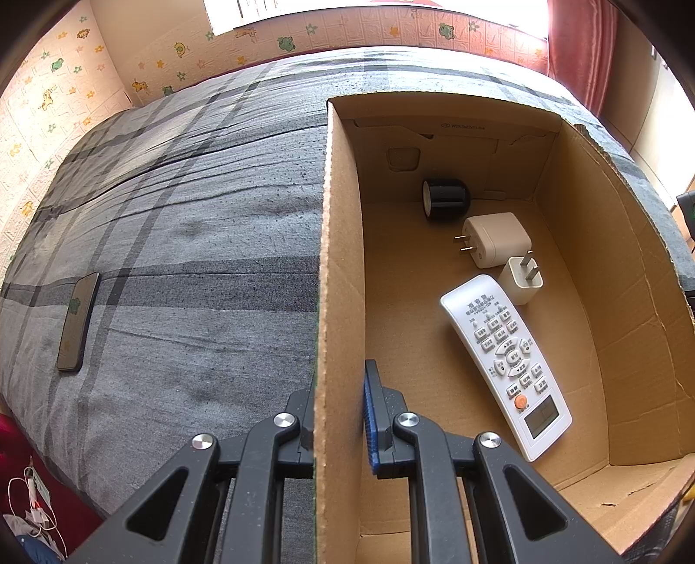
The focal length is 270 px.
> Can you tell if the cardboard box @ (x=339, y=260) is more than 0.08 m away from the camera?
yes
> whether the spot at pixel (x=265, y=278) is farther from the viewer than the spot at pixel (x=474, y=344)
yes
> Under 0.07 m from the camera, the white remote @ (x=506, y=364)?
no
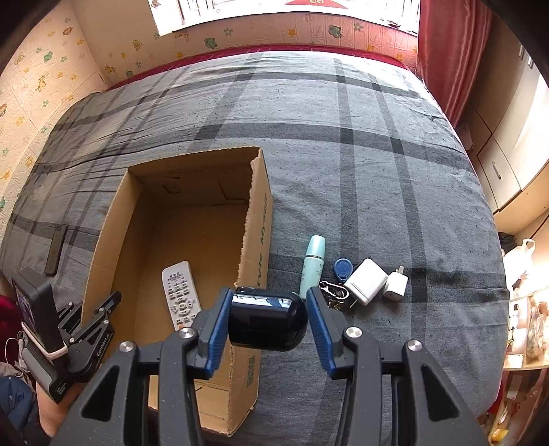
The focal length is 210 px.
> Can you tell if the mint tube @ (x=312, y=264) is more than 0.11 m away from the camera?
yes
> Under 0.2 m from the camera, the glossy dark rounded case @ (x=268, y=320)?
yes
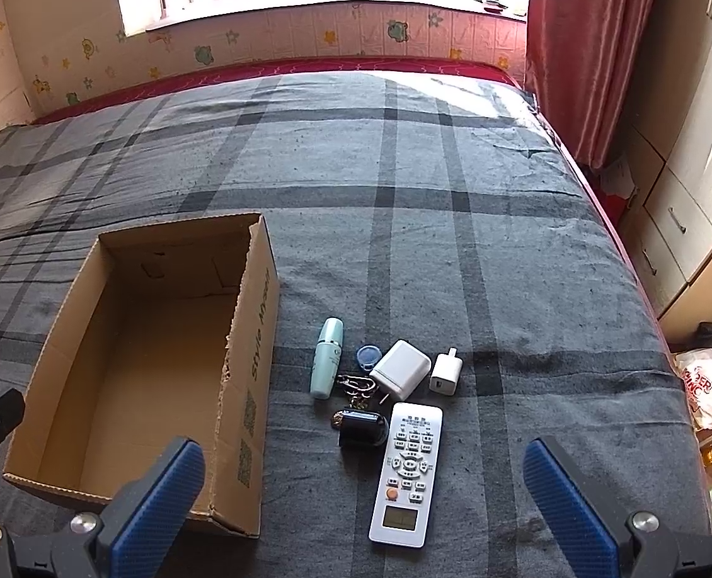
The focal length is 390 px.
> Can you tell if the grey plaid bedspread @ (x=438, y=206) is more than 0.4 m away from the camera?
yes
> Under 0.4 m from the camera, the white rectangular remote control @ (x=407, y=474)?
yes
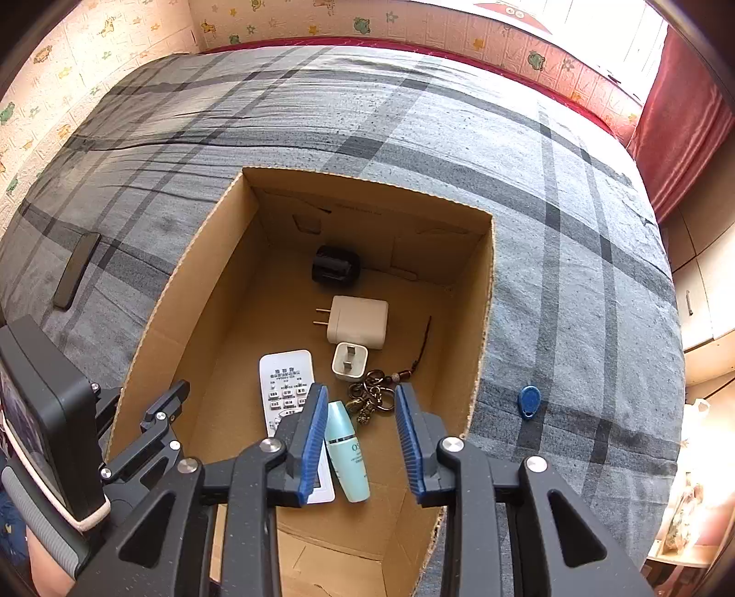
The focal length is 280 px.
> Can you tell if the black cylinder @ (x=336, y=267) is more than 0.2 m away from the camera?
yes
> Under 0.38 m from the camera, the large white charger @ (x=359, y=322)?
yes
